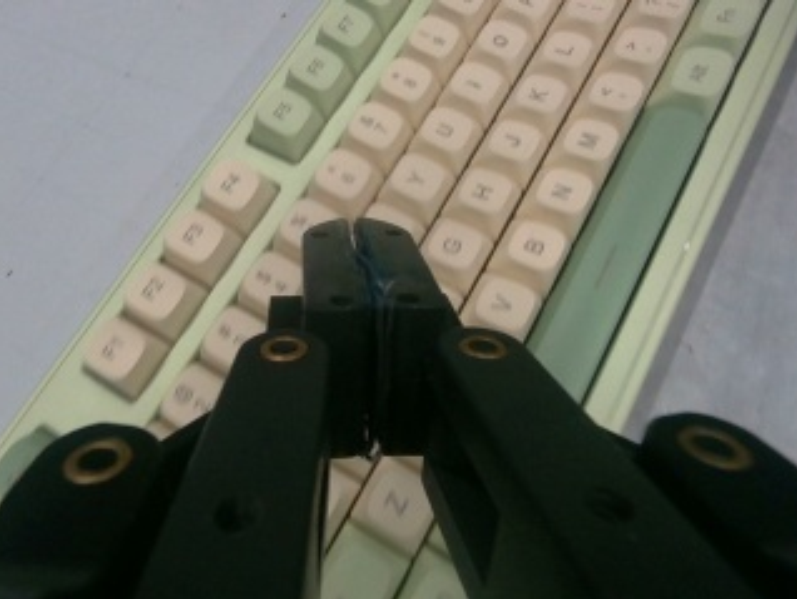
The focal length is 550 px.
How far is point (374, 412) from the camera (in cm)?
9.1
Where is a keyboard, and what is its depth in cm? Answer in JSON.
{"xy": [527, 129], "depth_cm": 15.8}
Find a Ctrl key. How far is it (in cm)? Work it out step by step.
Location: (126, 352)
Opposite edges: (93, 335), (151, 374)
Span in the image = √((151 - 93)² + (374 - 335)²) = 70 px
Actual span ≈ 1.9 cm
Depth = focal length · actual span / span in the image = 550 · 1.9 / 70 = 14.9 cm
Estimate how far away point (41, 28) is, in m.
0.26
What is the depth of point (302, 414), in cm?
6.6
